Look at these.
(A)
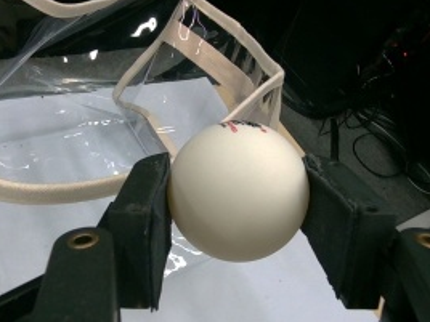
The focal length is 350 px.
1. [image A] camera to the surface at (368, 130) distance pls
About 1.72 m
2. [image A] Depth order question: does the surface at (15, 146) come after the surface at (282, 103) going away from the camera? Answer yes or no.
No
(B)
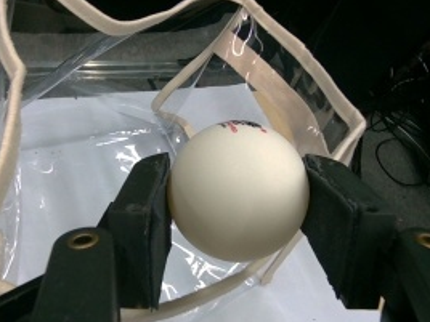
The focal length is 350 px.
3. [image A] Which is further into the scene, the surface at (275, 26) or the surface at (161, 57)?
The surface at (275, 26)
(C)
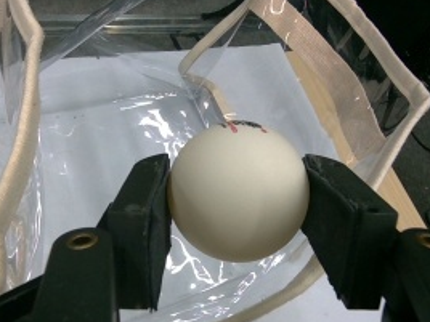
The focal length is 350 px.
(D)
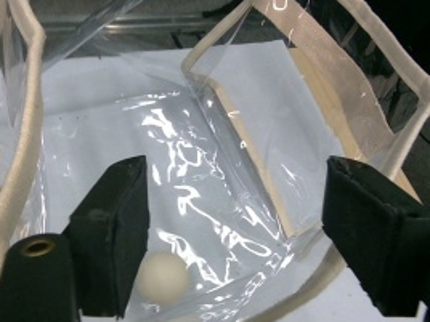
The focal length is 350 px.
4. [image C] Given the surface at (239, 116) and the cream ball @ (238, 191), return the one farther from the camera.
The surface at (239, 116)
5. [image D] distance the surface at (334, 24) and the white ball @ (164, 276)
About 0.25 m
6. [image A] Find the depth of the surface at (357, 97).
About 1.71 m
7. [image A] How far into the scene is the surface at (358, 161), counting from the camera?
About 1.56 m
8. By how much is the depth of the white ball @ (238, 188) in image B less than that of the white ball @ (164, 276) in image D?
0.22 m
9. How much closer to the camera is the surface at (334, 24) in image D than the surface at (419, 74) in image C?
1.34 m
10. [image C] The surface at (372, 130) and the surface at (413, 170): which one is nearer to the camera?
The surface at (372, 130)
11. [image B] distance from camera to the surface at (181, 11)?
About 0.28 m
